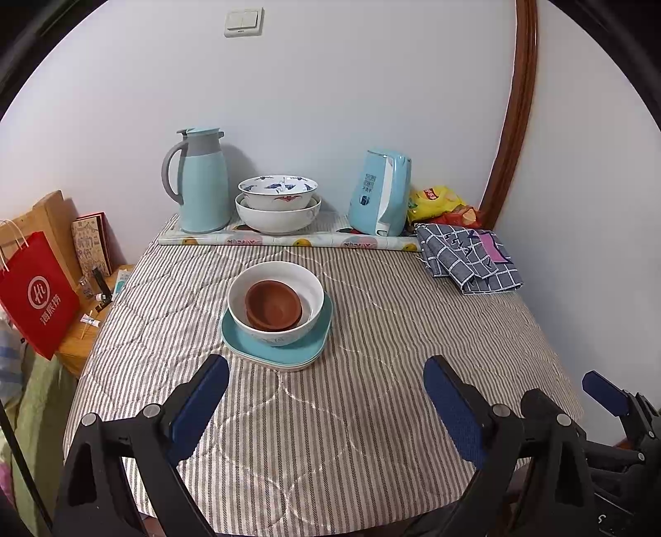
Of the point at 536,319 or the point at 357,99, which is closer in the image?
the point at 357,99

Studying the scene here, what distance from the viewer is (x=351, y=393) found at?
30.2cm

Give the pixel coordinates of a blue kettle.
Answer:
[382,192]

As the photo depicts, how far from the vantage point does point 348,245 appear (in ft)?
1.766

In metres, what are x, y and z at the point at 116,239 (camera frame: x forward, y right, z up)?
(0.620, -0.697, 0.159)

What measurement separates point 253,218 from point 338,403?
0.381 meters

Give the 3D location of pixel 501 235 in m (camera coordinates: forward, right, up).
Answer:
(0.696, 0.588, 0.175)

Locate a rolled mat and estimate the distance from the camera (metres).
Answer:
(289, 240), 0.518 metres

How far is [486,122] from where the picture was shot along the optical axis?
0.542 meters

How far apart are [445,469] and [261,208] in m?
0.547

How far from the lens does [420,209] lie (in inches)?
24.08

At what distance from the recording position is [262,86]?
452 millimetres

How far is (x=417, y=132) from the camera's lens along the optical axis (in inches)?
22.41

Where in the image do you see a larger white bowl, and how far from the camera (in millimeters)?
(277, 219), 484 millimeters

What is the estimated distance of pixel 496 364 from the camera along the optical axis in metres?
0.351

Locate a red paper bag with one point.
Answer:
[37, 293]

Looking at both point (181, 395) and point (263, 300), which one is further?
point (263, 300)

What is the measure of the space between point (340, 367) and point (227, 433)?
0.555ft

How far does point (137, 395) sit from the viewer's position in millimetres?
242

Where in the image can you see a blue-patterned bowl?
(278, 191)

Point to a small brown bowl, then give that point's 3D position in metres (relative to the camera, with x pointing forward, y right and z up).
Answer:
(274, 305), at (0.323, -0.068, -0.023)

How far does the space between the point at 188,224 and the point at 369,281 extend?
420 mm
